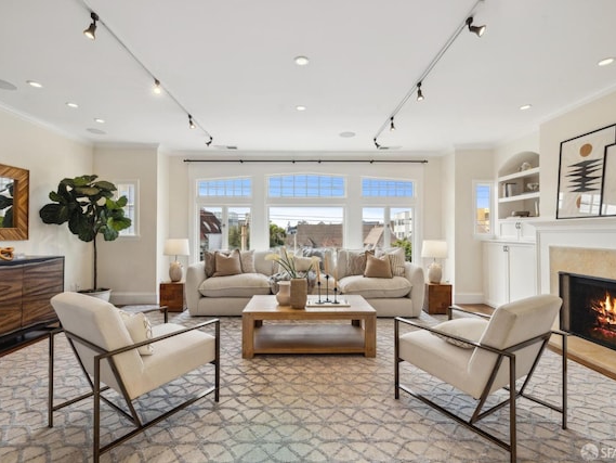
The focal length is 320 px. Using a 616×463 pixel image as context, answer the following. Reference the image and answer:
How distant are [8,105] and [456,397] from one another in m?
5.57

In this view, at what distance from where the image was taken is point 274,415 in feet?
6.89

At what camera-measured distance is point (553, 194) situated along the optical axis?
395cm

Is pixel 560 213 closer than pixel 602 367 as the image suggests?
No

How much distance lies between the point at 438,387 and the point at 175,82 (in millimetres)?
3655

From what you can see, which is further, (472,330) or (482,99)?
(482,99)

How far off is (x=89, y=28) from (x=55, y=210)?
3.12m

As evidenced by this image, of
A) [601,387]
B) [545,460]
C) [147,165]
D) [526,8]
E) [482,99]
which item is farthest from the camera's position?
[147,165]

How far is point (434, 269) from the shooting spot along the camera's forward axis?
4.85 meters

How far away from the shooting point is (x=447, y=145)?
18.1ft

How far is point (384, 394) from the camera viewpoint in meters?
2.38

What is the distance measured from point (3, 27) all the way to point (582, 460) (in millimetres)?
4607

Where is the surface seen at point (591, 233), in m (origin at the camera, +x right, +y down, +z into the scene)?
(3.01, 0.02, 3.37)

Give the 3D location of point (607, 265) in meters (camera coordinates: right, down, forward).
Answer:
(3.10, 0.35, 3.28)

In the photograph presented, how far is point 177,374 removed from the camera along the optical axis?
2024 millimetres

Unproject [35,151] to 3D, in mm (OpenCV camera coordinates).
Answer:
(-3675, -1079, 4271)

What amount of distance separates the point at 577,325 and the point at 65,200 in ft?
22.0

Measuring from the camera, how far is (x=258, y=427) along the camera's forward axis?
1.97 meters

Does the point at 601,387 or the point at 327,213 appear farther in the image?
the point at 327,213

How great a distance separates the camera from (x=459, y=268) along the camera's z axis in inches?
215

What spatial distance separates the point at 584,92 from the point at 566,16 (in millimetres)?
1671

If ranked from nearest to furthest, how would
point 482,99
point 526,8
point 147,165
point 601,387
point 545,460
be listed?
point 545,460 < point 526,8 < point 601,387 < point 482,99 < point 147,165

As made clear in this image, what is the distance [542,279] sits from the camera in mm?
4025
